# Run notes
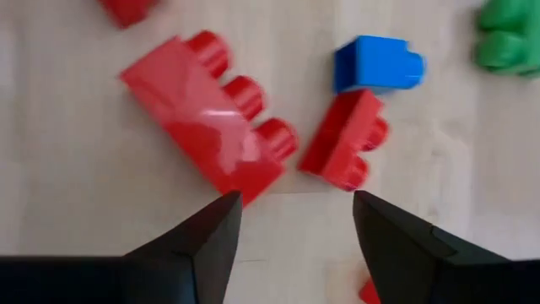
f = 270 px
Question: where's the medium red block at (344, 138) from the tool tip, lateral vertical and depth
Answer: The medium red block at (344, 138) is 3.4 centimetres to the right, 0.4 centimetres up and 6.6 centimetres forward.

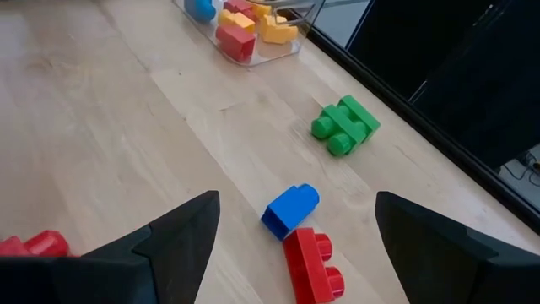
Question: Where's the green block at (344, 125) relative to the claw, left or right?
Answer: right

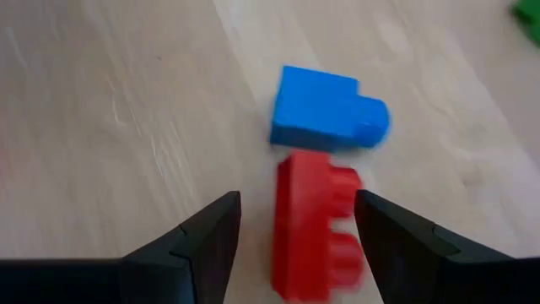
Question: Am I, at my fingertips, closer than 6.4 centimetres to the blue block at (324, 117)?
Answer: Yes.

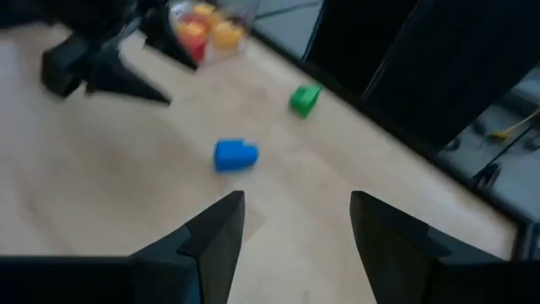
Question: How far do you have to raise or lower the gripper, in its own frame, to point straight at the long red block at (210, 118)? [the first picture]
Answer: Move 2.2 centimetres up.

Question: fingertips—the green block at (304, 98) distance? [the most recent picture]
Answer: Around 39.2 centimetres, I'd say.

